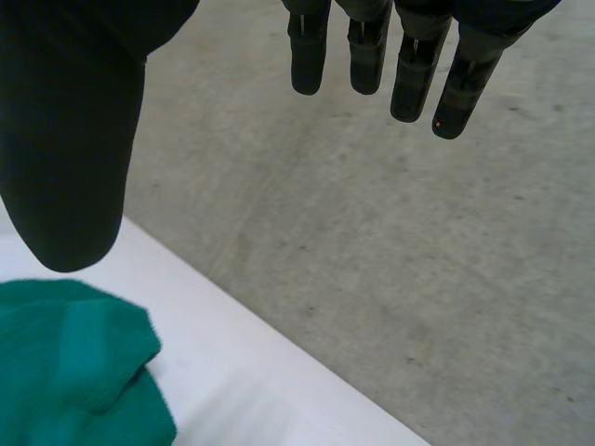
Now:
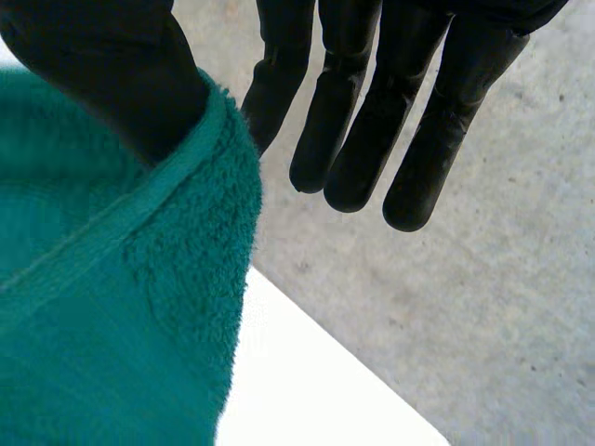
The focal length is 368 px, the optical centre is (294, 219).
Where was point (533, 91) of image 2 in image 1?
[528, 103]
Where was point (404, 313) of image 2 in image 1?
[422, 350]
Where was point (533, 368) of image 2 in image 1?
[570, 399]
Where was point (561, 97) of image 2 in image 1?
[558, 107]
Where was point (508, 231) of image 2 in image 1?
[521, 253]
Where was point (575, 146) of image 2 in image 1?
[580, 156]
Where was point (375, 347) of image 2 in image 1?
[394, 389]
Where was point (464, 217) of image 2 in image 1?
[472, 242]
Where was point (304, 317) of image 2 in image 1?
[315, 364]
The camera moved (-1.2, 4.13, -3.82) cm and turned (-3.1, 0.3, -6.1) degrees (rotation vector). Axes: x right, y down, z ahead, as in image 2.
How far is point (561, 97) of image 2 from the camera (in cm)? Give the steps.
In image 1: (558, 107)
Lens distortion: small
With the camera's turn undone = (558, 107) rotated by (3.1, -0.3, 6.1) degrees = (571, 115)
Disparity in y = 115 - 97 = 18 px
Pixels from centre = 115 - 219 = -104 px
Depth = (focal length * move down - pixels from centre * move ahead) / disparity = (368 * 4.13 - (-104) * (-3.82)) / 18 = (1519.84 - 397.28) / 18 = 1122.56 / 18 = 62.4 cm
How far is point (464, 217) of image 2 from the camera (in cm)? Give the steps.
In image 1: (472, 242)
Lens distortion: small
With the camera's turn undone = (472, 242) rotated by (3.1, -0.3, 6.1) degrees = (467, 241)
Disparity in y = 241 - 217 = 24 px
Pixels from centre = 241 - 219 = 22 px
Depth = (focal length * move down - pixels from centre * move ahead) / disparity = (368 * 4.13 - 22 * (-3.82)) / 24 = (1519.84 - (-84.04)) / 24 = 1603.88 / 24 = 66.8 cm
